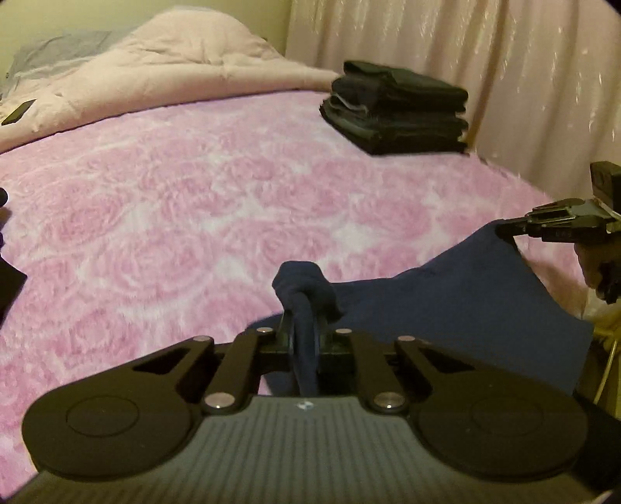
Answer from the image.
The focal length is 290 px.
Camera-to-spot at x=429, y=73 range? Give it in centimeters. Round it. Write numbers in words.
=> One hundred fifteen centimetres.
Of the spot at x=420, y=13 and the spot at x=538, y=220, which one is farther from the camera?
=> The spot at x=420, y=13.
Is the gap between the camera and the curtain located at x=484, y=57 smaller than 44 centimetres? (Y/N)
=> N.
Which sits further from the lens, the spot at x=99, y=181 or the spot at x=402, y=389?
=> The spot at x=99, y=181.
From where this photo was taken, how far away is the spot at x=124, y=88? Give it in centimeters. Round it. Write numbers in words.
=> Sixty-two centimetres.
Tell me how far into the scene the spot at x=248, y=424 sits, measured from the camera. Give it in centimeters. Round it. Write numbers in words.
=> Five centimetres.
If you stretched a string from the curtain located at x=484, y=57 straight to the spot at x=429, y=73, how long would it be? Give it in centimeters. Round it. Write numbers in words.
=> Thirty-two centimetres.
